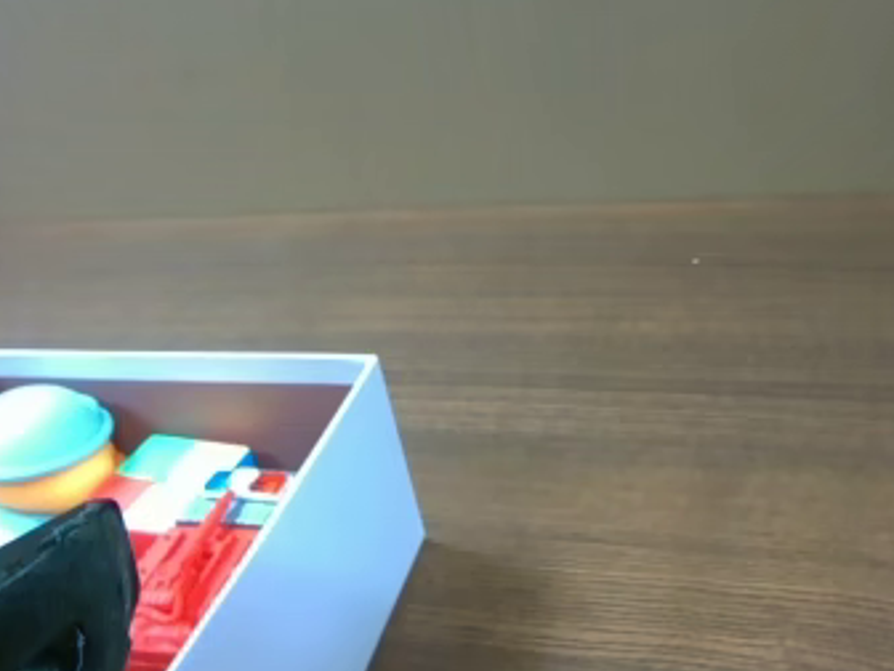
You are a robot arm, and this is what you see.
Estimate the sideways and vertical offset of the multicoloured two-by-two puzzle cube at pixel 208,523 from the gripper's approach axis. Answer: Left: 4.6 in, then down: 5.2 in.
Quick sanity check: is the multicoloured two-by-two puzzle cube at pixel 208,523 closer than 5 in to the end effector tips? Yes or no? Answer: No.
